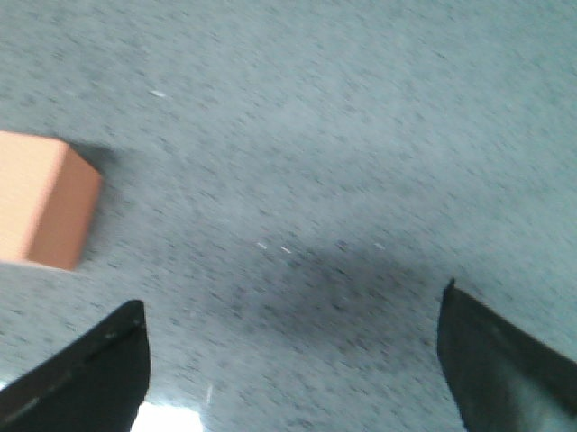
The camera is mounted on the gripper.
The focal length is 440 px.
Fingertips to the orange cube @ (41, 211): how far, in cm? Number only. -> 14.9
